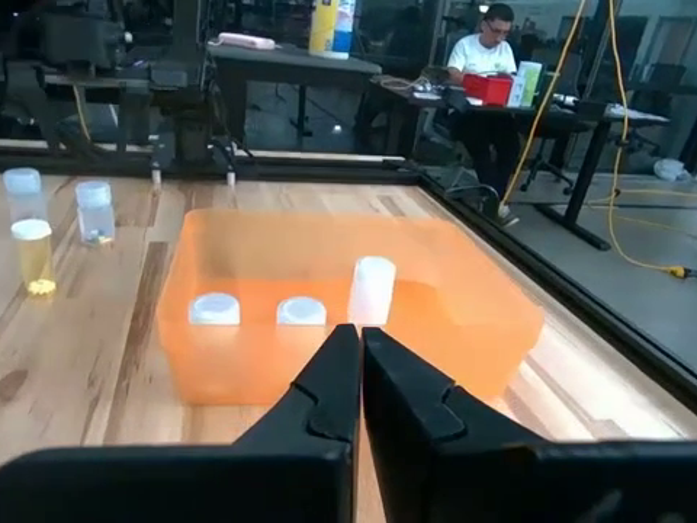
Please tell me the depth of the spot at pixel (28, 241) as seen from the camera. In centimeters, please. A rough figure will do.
approx. 36 cm
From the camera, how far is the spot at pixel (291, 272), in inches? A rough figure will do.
approx. 18 in
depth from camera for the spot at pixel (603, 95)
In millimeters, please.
approx. 3434 mm
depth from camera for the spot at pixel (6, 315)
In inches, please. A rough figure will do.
approx. 14 in
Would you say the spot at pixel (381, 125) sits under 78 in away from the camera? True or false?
false
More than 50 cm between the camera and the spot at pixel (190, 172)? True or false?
true
